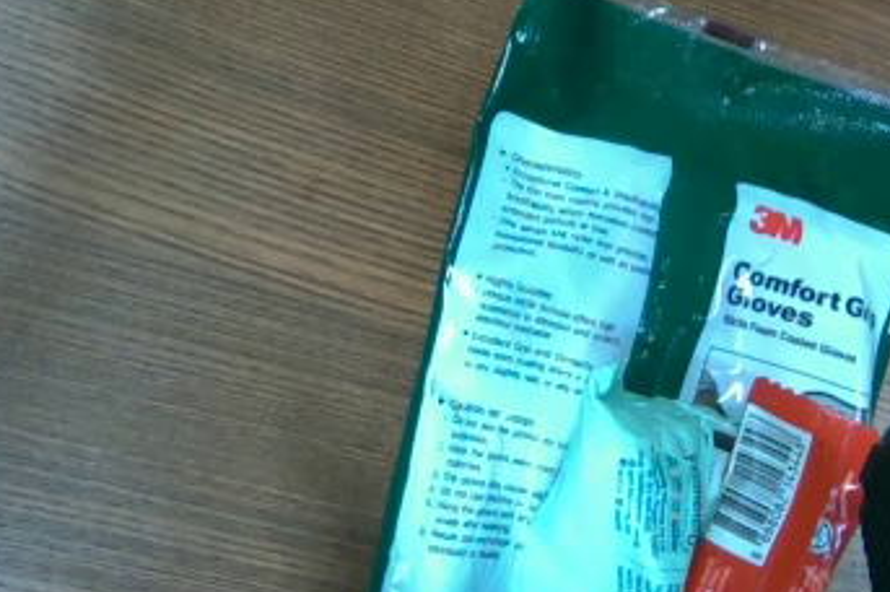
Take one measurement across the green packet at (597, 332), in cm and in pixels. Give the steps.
Actual span ≈ 12.7 cm
Edge pixels: (437, 293), (873, 400)
Span in the image = √((873 - 437)² + (400 - 293)²) = 449 px
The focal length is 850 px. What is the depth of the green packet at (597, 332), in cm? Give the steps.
Depth = focal length × actual span / span in the image = 850 × 12.7 / 449 = 24.0 cm
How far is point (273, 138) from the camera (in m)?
0.230
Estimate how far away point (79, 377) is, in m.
0.216
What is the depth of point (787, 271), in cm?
23.3
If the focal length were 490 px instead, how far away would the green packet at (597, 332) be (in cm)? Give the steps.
Depth = focal length × actual span / span in the image = 490 × 12.7 / 449 = 13.9 cm
